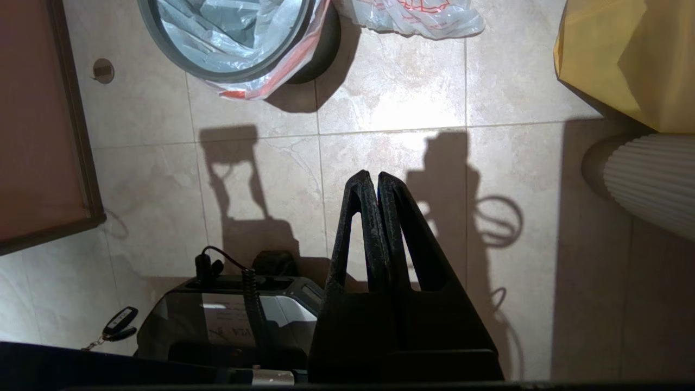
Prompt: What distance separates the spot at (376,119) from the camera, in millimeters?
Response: About 725 mm

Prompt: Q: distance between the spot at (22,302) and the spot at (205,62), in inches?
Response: About 43.0 in

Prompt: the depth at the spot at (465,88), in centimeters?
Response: About 67.6 cm

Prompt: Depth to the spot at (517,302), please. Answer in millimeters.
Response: About 733 mm

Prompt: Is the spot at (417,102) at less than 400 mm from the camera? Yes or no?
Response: No

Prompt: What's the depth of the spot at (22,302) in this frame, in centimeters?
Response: About 105.5 cm

